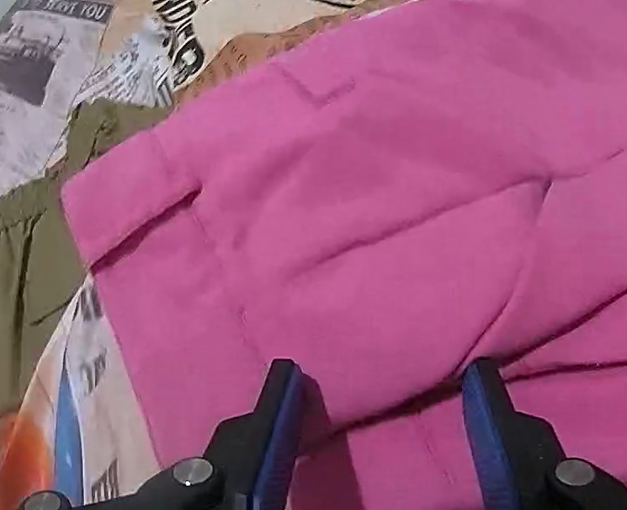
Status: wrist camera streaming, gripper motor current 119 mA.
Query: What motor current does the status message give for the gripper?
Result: The gripper motor current is 119 mA.
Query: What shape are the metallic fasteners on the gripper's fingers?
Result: They are round.
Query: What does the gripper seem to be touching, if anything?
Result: the pink fabric
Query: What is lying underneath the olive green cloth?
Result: a printed, newspaper-style cloth
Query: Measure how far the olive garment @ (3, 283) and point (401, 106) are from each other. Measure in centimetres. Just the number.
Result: 37.0
